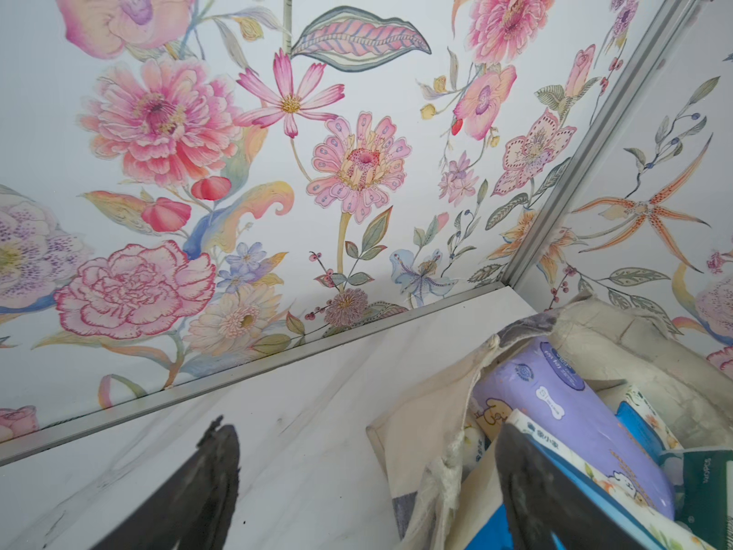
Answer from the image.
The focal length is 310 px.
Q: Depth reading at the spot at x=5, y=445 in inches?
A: 14.7
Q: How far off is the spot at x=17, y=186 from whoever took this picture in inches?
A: 9.9
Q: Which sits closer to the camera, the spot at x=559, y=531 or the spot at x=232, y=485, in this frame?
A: spot at x=559, y=531
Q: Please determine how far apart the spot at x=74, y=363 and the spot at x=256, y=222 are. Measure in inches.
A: 10.3
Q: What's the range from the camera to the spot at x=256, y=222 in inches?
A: 14.7
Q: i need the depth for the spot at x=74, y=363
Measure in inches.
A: 14.4
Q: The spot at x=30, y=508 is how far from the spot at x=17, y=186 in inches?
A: 12.4
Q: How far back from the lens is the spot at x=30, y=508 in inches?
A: 13.0
